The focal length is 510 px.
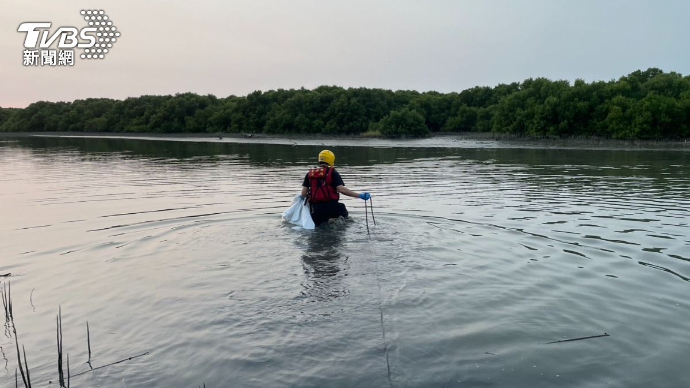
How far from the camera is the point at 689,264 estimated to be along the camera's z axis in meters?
9.38

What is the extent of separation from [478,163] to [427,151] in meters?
18.8

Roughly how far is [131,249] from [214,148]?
55210mm

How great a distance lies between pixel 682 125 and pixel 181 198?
64.4 metres

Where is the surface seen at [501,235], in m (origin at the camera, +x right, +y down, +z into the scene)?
(3.64, 0.96, 11.98)

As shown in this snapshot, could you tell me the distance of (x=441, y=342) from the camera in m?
6.15

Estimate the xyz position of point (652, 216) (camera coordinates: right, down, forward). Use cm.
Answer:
(847, 62, 1414)

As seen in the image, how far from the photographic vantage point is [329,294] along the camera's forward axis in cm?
789

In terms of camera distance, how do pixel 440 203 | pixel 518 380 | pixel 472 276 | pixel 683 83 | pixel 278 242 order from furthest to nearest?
pixel 683 83
pixel 440 203
pixel 278 242
pixel 472 276
pixel 518 380

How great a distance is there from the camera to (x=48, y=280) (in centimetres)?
888

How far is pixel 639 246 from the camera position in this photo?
10.8 meters

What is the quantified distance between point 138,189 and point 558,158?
30.8 m

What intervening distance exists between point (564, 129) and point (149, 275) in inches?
2952

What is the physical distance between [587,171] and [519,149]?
90.8 ft

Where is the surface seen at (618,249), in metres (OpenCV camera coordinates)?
(5.61, 1.14, 10.55)

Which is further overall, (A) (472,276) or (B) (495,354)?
(A) (472,276)

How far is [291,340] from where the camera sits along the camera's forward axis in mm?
6211

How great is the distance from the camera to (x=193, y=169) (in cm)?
3142

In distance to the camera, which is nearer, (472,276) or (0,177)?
(472,276)

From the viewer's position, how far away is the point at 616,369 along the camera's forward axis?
18.1 ft

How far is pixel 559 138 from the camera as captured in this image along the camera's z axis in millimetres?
72250

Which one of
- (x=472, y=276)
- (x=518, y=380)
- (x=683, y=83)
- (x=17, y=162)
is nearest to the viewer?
(x=518, y=380)

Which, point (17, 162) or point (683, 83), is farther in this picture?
point (683, 83)
